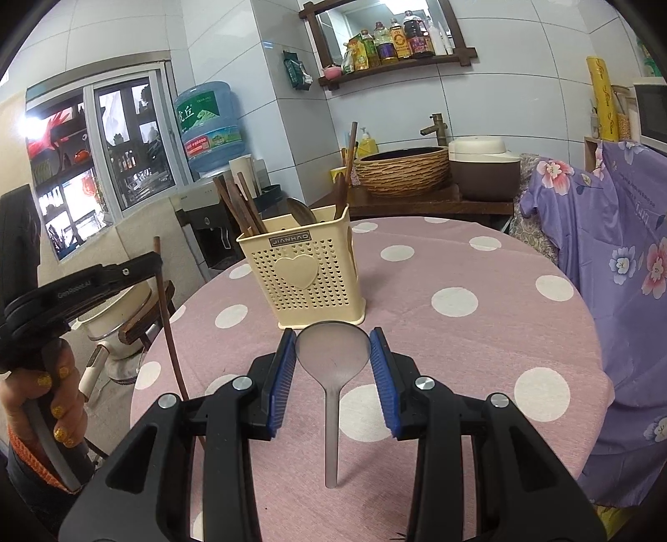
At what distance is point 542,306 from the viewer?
0.883 feet

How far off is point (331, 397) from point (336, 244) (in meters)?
0.202

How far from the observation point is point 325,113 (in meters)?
1.125

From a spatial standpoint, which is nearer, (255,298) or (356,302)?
(356,302)

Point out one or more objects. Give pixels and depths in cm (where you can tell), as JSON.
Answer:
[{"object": "cream perforated utensil holder", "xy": [306, 277], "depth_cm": 32.3}, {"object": "translucent grey spoon", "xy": [332, 358], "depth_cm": 12.1}, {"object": "round pink polka-dot table", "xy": [480, 355], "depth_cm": 24.8}, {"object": "purple floral cloth", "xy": [625, 250]}]

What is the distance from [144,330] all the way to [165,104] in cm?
108.4

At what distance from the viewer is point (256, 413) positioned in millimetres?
67

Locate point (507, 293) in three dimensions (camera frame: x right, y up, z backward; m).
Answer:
(0.261, -0.035, -0.317)

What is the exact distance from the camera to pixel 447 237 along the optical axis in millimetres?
510

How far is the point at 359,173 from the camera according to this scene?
89.2 centimetres

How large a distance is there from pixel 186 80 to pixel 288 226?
127.7 centimetres

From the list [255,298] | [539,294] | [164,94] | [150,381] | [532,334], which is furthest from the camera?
[164,94]

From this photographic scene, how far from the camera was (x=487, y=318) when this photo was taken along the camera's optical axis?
11.48 inches

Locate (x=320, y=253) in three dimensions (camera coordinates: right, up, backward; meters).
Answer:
(-0.014, 0.019, -0.303)

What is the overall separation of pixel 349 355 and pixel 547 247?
776 millimetres

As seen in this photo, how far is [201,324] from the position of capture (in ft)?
1.462

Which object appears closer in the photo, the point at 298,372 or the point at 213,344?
the point at 298,372

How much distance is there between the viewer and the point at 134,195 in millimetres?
887
